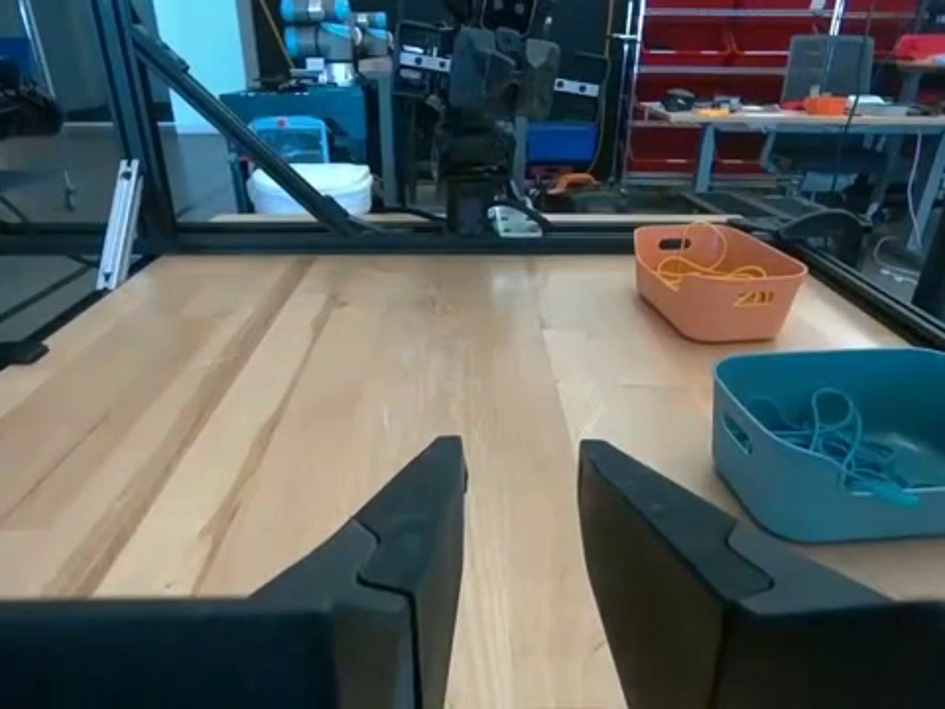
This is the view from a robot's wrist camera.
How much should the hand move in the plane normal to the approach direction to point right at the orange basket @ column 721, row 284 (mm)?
right by 185 mm, then down by 63 mm
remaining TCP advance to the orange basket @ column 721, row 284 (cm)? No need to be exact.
about 38 cm
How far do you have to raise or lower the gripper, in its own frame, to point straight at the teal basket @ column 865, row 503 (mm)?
down by 108 mm
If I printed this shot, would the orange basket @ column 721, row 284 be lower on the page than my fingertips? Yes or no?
no
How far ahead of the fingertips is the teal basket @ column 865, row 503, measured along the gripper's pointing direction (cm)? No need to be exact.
about 15 cm
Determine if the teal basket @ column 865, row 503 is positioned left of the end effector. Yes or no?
no
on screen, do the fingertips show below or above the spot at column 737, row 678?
above
